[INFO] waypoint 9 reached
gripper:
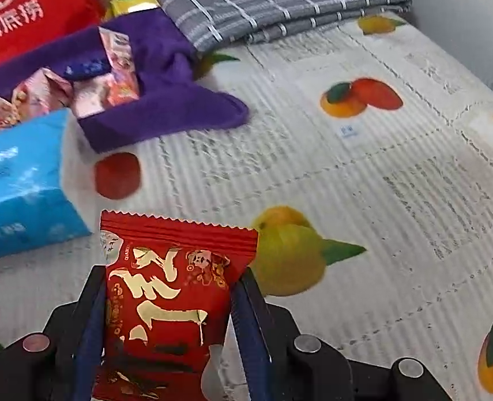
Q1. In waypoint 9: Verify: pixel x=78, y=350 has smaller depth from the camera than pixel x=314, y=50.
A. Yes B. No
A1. A

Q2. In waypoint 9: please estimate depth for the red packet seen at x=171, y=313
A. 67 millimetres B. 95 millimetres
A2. B

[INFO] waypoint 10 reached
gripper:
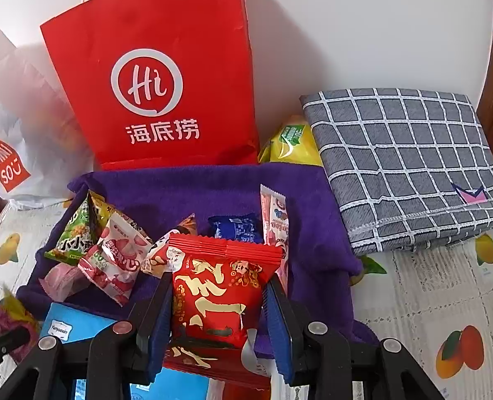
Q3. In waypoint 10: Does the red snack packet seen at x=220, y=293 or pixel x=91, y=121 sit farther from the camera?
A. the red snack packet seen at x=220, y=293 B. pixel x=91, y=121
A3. B

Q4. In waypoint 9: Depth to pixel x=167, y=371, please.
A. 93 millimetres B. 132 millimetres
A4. A

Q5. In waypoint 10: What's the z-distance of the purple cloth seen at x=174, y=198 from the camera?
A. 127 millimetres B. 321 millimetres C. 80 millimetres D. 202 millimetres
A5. B

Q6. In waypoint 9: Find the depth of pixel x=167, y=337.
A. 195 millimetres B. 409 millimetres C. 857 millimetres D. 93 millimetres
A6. D

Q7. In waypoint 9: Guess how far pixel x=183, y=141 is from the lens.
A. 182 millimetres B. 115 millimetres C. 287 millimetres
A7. C

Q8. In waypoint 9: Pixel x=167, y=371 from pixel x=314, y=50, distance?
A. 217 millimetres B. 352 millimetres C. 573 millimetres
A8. B

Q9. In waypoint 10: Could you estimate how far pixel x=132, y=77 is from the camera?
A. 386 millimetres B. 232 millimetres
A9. B

